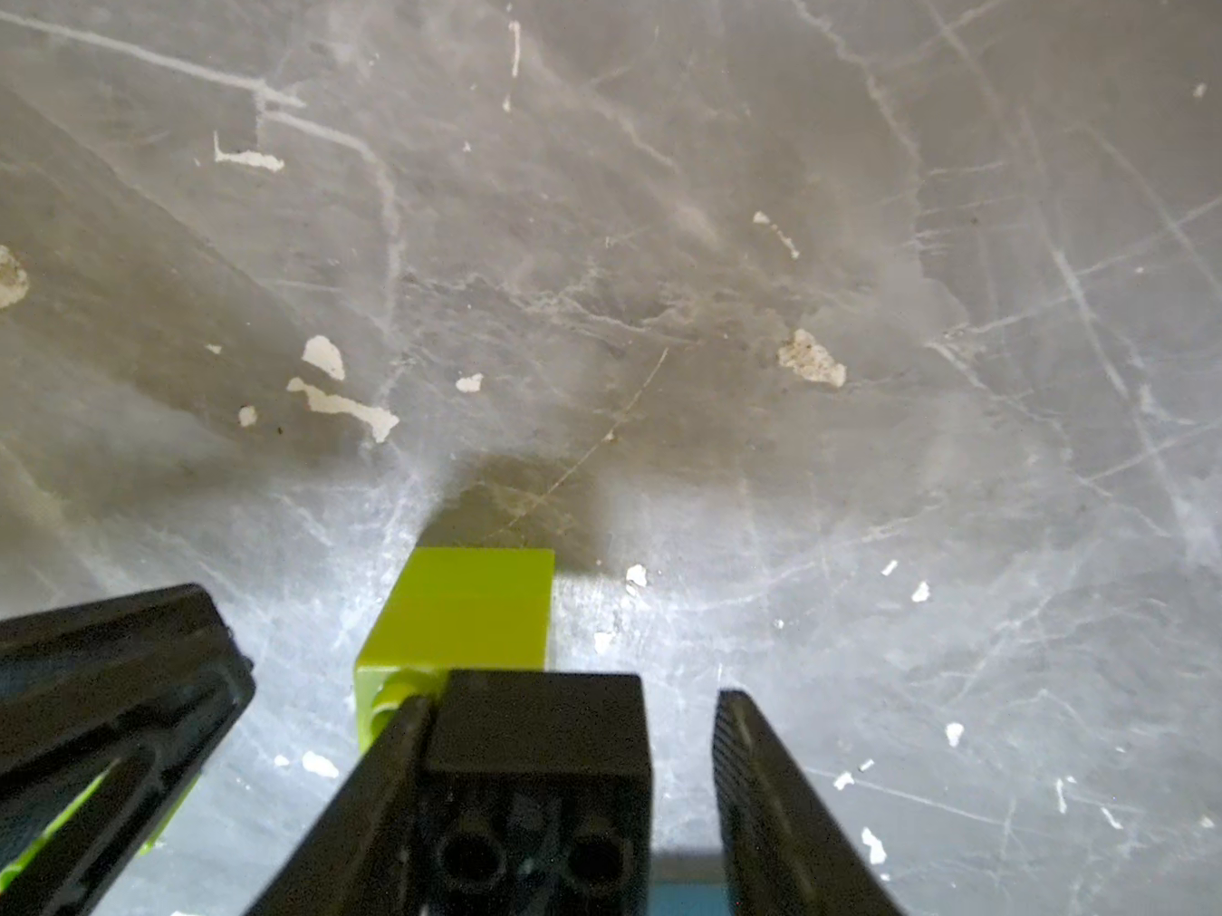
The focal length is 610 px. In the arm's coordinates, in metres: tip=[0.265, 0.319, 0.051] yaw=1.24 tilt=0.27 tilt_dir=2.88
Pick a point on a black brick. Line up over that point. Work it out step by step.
Black brick: at (539, 733)
Going straight down, the gripper lands at: (569, 725)
Gap right in the image ≈ -0.003 m
Gap up in the image ≈ 0.012 m
Image right, in the arm's axes = (cos(yaw), sin(yaw)) = (cos(1.24), sin(1.24)) = (0.325, 0.946)
Image up, in the arm's axes = (-sin(yaw), cos(yaw)) = (-0.946, 0.325)
Move = gap right × image right + gap up × image up = -0.003 × (0.325, 0.946) + 0.012 × (-0.946, 0.325) = (-0.012, 0.001) m
Target = tip + move = (0.265, 0.319) + (-0.012, 0.001) = (0.253, 0.320) m
Distance to move = √((-0.012)² + 0.001²) = 0.012 m
Lined up to begin with (within 0.02 m)? 0.012 < 0.02, so yes
